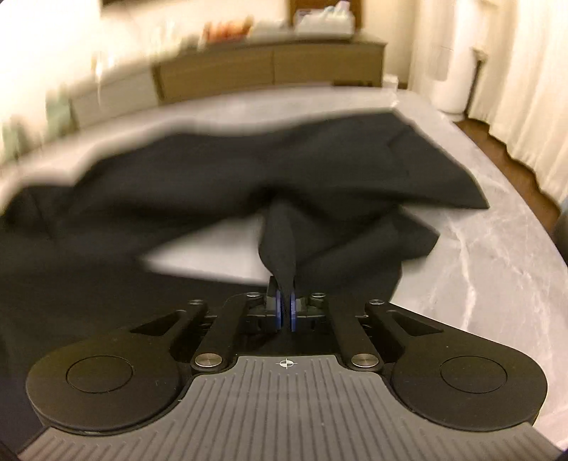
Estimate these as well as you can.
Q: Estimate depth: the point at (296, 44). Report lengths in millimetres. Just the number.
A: 1019
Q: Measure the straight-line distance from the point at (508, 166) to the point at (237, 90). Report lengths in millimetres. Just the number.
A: 1467
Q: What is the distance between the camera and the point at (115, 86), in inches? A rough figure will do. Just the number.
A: 40
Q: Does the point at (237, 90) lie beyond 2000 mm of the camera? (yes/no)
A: no
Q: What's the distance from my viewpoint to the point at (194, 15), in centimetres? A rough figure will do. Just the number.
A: 107
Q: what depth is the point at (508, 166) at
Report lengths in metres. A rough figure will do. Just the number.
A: 1.03
